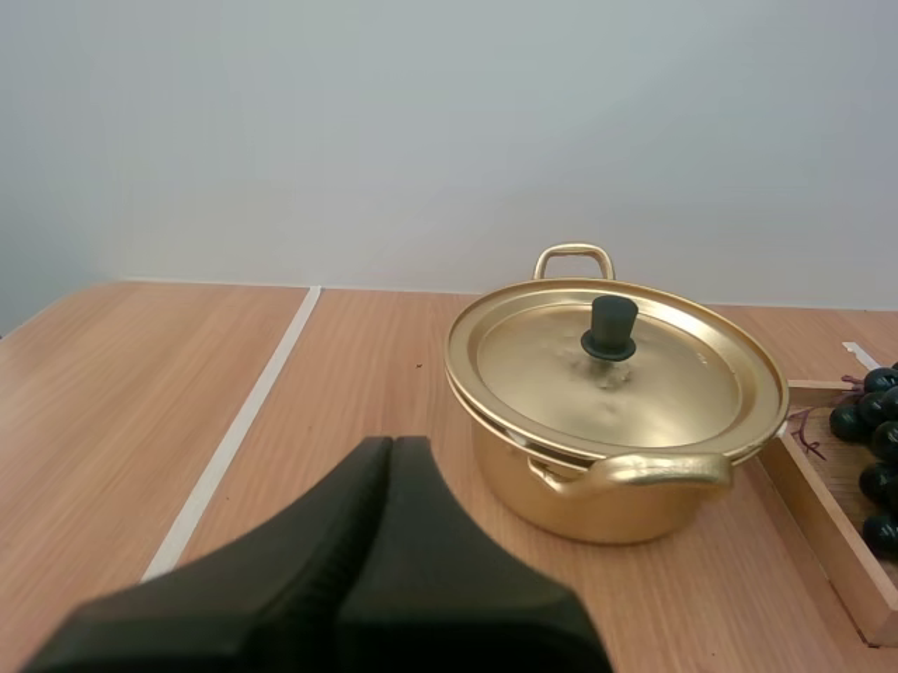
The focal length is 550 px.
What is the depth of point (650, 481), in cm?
19.4
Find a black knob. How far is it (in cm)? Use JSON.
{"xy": [609, 342], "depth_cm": 27.7}
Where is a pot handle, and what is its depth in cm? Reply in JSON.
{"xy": [699, 470], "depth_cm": 19.3}
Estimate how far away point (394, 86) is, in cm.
41.2
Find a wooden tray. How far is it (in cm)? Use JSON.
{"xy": [821, 494], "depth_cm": 27.1}
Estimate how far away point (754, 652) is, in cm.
22.7
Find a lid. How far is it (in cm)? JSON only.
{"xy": [597, 368], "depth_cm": 27.1}
